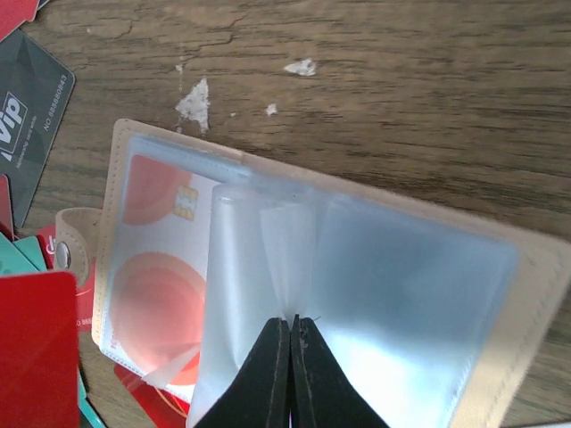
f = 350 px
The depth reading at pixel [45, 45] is 15.1 cm.
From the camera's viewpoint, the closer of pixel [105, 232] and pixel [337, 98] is pixel [337, 98].
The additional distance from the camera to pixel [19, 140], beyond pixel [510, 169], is 6.9 cm.
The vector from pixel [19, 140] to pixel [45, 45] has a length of 4.7 cm.
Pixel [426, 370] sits 10.8 cm from the camera.
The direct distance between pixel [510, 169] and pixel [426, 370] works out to 6.5 cm.
